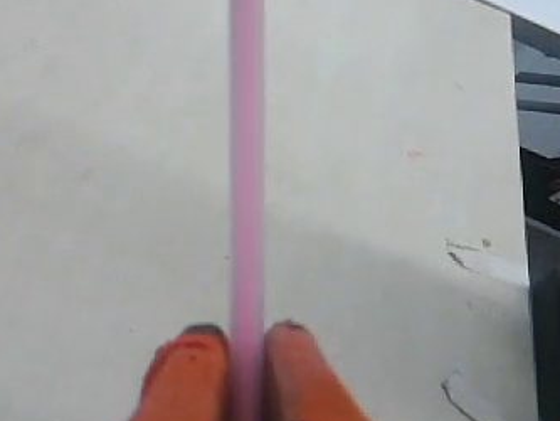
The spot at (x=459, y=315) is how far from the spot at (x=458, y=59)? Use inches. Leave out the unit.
9.3

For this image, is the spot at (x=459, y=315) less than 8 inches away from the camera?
no

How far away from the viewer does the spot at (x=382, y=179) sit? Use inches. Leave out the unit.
21.0

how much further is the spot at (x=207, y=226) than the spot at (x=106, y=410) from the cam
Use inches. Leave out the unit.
3.1

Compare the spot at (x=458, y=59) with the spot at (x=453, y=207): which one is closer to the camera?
spot at (x=453, y=207)

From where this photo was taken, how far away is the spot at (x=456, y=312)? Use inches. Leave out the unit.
19.4

